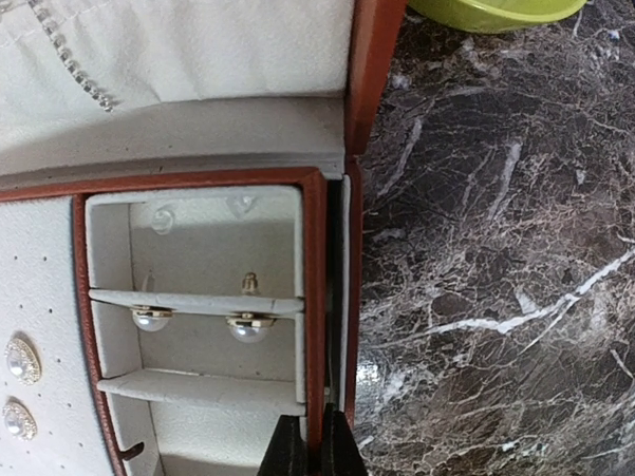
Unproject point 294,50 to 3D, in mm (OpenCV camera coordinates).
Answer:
(-5, -43, 76)

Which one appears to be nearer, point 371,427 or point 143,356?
point 143,356

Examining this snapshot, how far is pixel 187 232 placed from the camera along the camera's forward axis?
0.085 meters

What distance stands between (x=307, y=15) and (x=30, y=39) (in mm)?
64

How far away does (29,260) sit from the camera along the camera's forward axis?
0.253ft

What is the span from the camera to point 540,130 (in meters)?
0.157

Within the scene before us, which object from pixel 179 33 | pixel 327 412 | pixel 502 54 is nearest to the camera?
pixel 179 33

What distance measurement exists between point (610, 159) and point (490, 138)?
85 mm

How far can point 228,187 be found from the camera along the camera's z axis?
70 millimetres

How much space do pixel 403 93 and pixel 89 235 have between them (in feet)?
0.463

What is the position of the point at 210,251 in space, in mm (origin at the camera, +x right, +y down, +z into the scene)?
(-26, 3, 84)

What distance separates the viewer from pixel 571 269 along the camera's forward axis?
16.5 cm

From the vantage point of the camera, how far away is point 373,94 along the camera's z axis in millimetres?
71

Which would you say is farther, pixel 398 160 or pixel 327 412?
pixel 398 160

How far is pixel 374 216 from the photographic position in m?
0.162

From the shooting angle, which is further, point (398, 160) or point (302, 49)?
point (398, 160)

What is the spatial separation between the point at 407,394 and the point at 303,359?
4.86 inches

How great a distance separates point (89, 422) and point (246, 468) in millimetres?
49

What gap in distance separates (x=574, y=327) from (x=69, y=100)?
0.252 meters

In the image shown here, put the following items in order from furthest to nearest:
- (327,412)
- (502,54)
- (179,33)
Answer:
(502,54), (327,412), (179,33)

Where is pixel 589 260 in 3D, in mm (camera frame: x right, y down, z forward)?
(153, 12, 164)

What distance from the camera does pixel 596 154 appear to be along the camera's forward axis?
6.23 inches

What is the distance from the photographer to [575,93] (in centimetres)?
15.5
